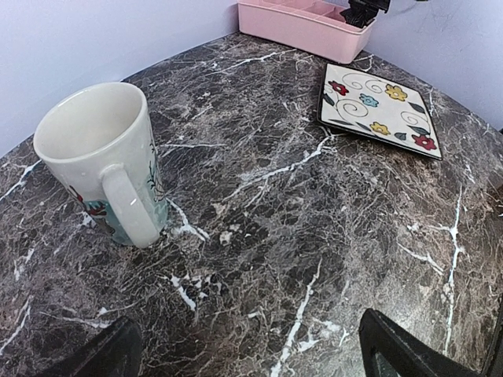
Q1. Which way must you shift to be aligned with the flowered plate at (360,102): left or right?
A1. right

Q2. Which way must you shift to be aligned with the mug: left or right?
A2. left

Q3. What's the distance to the flowered plate from the camera position in centimeters? Leave out the unit.
A3. 41.4

Q4. up or down in the cam view to aim at the flowered plate
A4. up

Q5. Tell me the distance from the viewpoint to the mug. Use centimeters. Leave out the unit.
A5. 21.8

Q6. Is the mug higher or lower than the gripper's aim point in the wrist camera, and by what distance in centimeters?
A6. up 3.9

